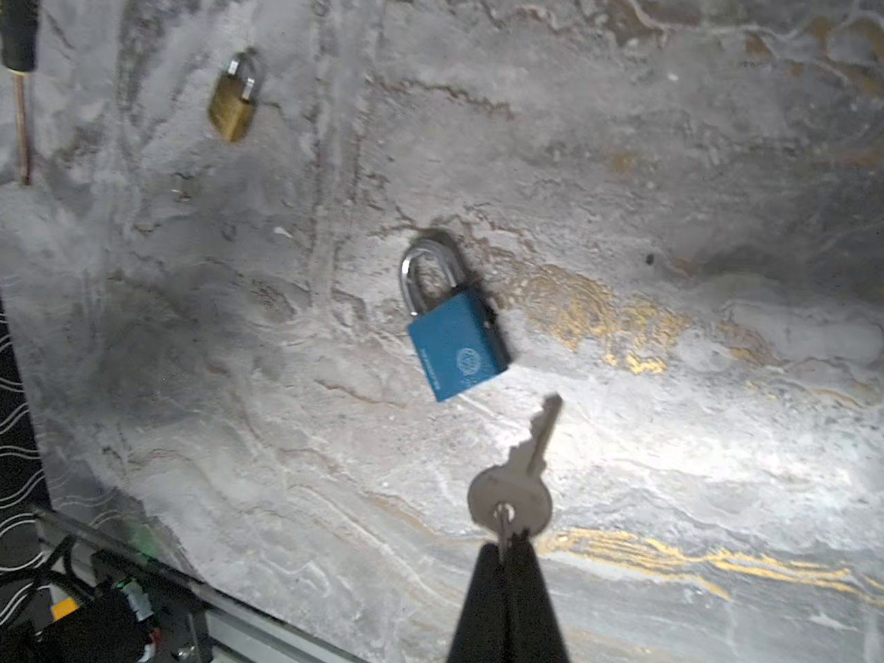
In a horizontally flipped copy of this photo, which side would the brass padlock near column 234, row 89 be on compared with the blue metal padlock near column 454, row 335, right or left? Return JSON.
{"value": "right"}

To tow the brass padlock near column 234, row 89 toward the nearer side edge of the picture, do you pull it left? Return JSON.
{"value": "yes"}

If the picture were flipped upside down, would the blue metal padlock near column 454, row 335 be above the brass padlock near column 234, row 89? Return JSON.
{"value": "yes"}

